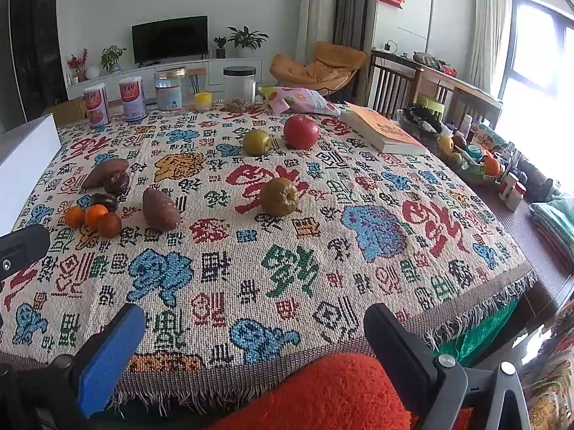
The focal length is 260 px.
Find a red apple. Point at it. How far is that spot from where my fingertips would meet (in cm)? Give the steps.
Where the fingertips would meet: pixel (254, 302), depth ≈ 12.9 cm
Red apple: pixel (300, 132), depth ≈ 44.7 cm
Forward = object depth - fingertip depth = 44.7 - 12.9 = 31.8 cm
Right of the fingertips ≈ 8.7 cm
Down from the fingertips ≈ -21.8 cm
Distance = √(forward² + right² + down²) = √(31.8² + 8.7² + (-21.8)²) = 39.5 cm
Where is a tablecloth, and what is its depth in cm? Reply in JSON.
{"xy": [291, 244], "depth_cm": 29.7}
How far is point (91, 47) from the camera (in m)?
2.04
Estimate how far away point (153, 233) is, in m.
0.30
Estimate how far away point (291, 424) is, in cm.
13.0
